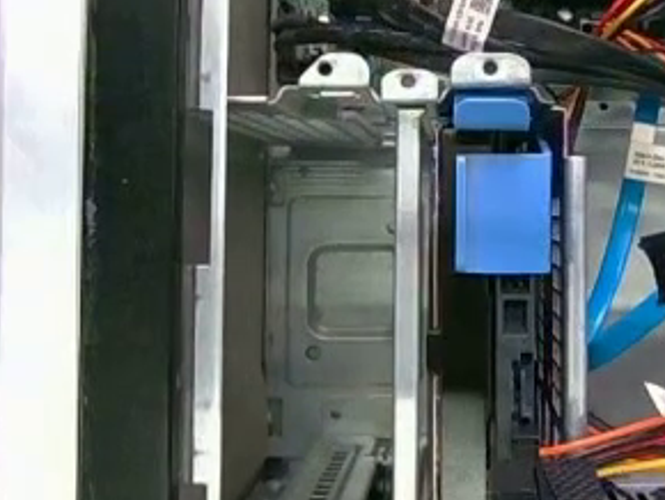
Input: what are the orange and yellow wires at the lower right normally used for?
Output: they're normally used to carry electrical power to parts.
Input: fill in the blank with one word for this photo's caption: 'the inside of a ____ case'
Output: computer
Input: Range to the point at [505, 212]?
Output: roughly 0.196 m
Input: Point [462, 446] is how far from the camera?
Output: roughly 0.205 m
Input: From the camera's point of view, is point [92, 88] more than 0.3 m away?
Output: no
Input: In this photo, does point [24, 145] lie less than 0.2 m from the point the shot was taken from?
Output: no
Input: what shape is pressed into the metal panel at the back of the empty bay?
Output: a rounded rectangle
